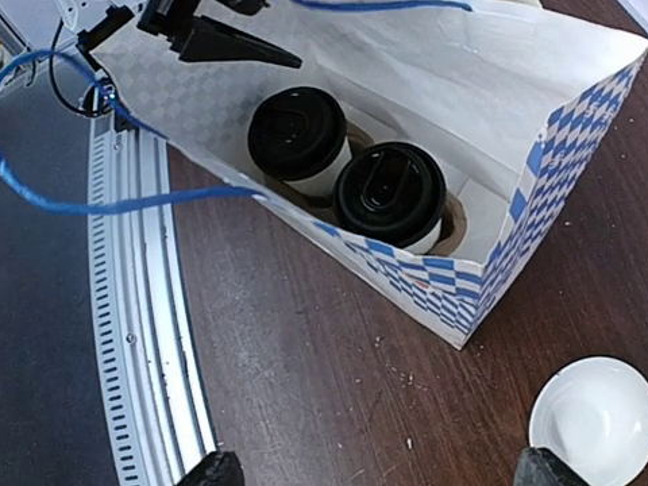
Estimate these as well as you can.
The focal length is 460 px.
### Would shifting the gripper to the right, as the camera sees it, shrink its sideways misalignment with the black lid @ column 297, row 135?
no

### If the black lid were moved to the opposite side of the gripper, would it then be to the left of the gripper from the camera's view?
no

